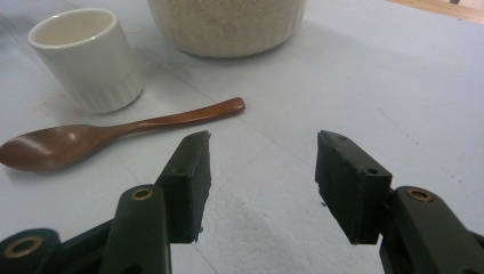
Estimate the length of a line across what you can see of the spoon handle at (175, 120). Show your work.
Physical span ~ 10.8 cm
Edges: (115, 134), (245, 104)
Span in the image = sqrt((245 - 115)**2 + (134 - 104)**2) = 133 px
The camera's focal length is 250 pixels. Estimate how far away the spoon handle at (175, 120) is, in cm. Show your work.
Distance from the camera = focal length * physical span / span in the image = 250 * 10.8 / 133 = 20.3 cm
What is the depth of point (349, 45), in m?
0.274
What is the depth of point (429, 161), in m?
0.175
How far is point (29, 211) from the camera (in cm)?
16.5
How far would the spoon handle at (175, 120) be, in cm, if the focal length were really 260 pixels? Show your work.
Distance from the camera = focal length * physical span / span in the image = 260 * 10.8 / 133 = 21.1 cm
